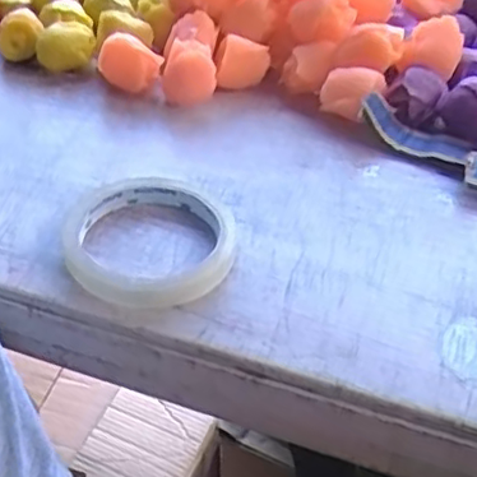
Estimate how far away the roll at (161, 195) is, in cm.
39.5
